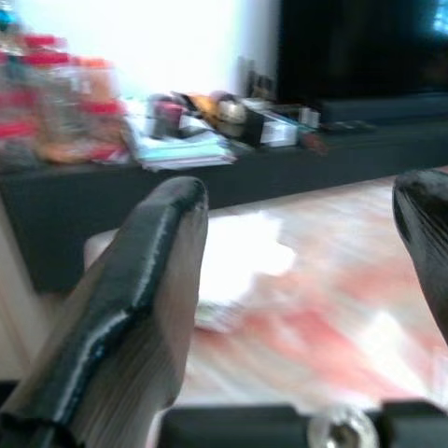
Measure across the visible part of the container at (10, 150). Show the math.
Actual span ≈ 10.7 cm
Edge pixels: (6, 123), (14, 171)
Apparent span = √((14 − 6)² + (171 − 123)²) = 49 px
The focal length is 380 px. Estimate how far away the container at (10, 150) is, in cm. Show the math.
Depth = focal length × actual span / apparent span = 380 × 10.7 / 49 = 83.0 cm
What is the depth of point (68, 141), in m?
0.940
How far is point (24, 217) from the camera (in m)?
0.890
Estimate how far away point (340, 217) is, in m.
0.401
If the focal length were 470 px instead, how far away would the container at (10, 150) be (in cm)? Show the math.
Depth = focal length × actual span / apparent span = 470 × 10.7 / 49 = 102.6 cm
